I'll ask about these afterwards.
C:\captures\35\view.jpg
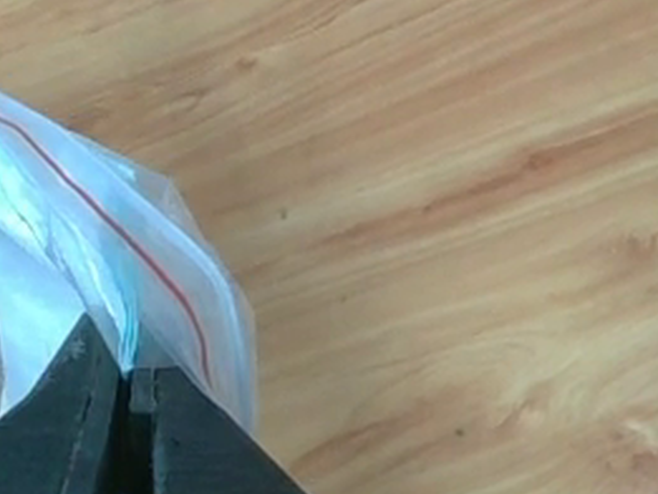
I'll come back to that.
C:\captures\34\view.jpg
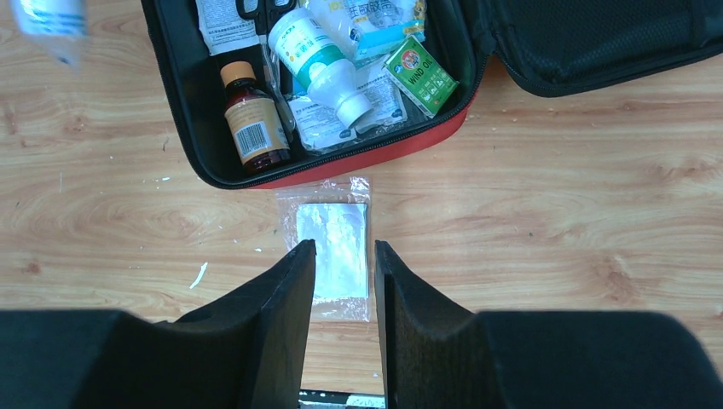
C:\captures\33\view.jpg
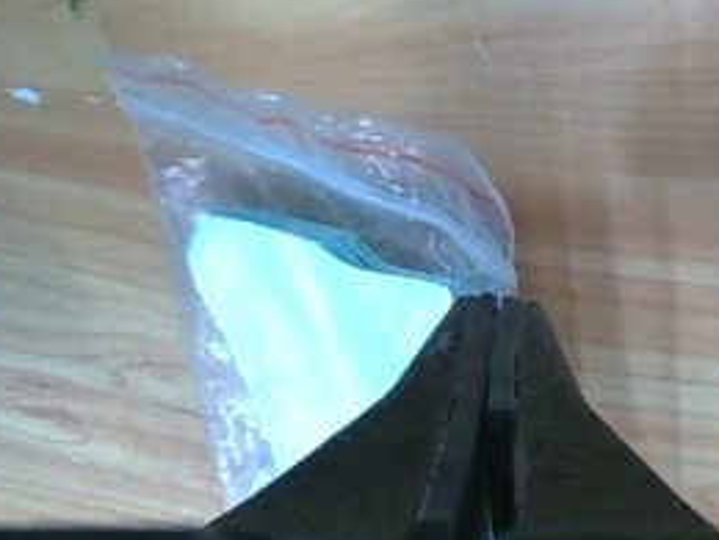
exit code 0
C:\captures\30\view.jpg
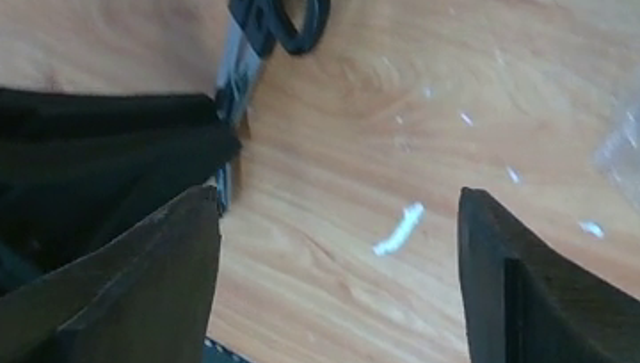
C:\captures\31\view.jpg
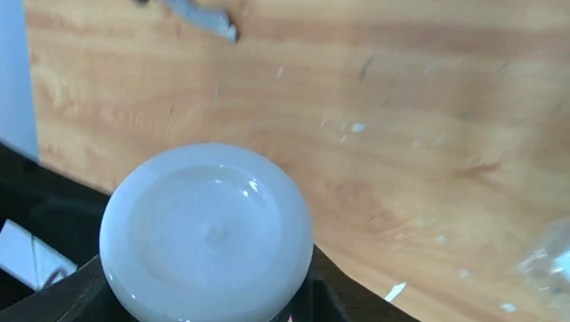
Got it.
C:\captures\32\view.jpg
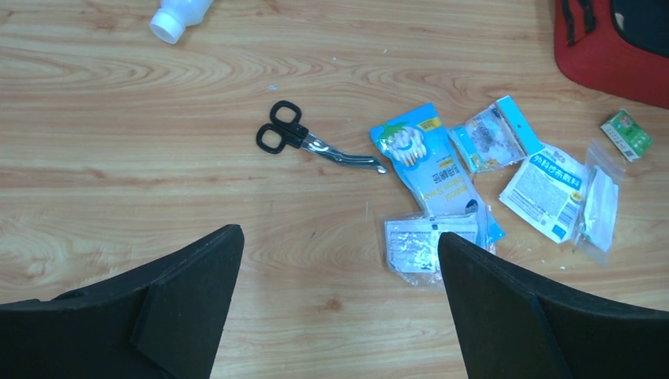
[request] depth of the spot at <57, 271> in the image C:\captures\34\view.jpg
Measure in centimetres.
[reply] about 40.6 centimetres
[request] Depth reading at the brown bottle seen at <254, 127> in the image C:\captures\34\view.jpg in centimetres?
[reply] about 30.6 centimetres
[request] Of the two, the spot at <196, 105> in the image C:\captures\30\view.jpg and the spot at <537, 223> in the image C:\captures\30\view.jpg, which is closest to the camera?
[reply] the spot at <537, 223> in the image C:\captures\30\view.jpg
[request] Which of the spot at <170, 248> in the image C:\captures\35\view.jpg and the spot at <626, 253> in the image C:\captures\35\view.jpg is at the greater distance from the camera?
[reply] the spot at <626, 253> in the image C:\captures\35\view.jpg
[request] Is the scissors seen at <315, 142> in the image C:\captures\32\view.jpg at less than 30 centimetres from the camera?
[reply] nope
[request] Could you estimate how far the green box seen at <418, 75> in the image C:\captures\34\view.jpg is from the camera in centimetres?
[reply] about 29.5 centimetres
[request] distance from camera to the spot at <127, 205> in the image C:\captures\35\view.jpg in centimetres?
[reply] about 15.0 centimetres
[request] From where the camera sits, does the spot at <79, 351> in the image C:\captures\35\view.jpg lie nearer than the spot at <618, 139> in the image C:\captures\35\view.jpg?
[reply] yep
